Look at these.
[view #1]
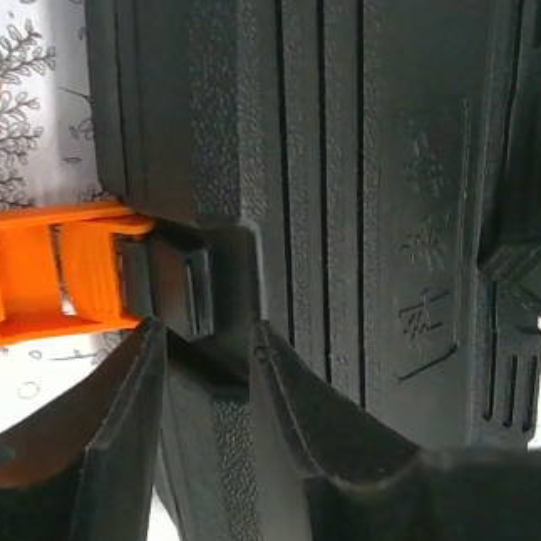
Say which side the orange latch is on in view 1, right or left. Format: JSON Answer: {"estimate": "left"}
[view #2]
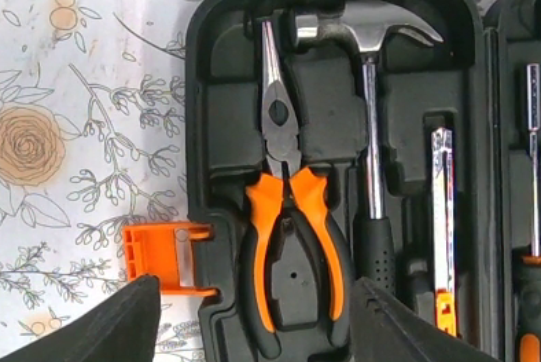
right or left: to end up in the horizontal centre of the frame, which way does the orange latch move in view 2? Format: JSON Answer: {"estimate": "right"}
